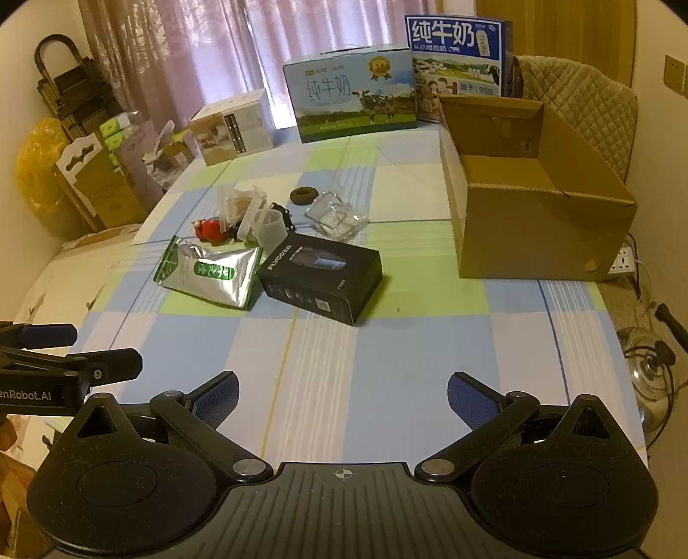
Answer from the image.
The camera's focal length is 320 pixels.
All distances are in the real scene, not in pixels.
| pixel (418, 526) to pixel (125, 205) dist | 151.0 cm |
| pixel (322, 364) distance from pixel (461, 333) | 14.9 cm |
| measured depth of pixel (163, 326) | 40.1 cm |
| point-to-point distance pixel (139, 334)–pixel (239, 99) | 59.9 cm |
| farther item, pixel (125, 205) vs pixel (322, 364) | pixel (125, 205) |
